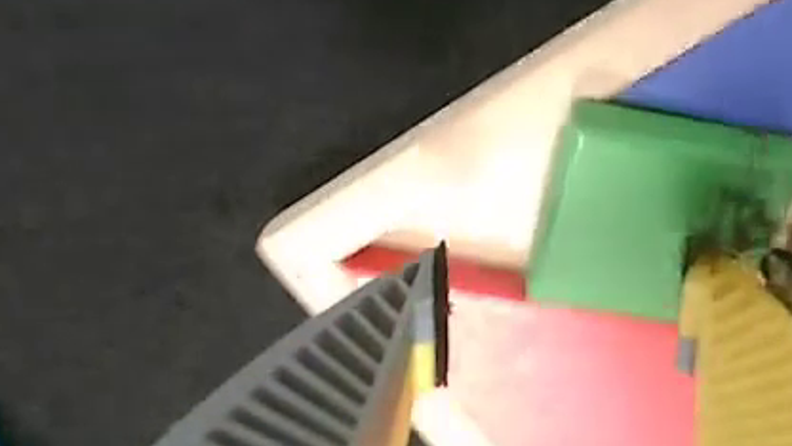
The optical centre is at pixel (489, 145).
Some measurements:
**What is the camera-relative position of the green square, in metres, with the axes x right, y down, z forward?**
(0.023, 0.008, 0.126)

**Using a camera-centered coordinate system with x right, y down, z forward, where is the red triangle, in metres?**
(0.014, 0.047, 0.149)

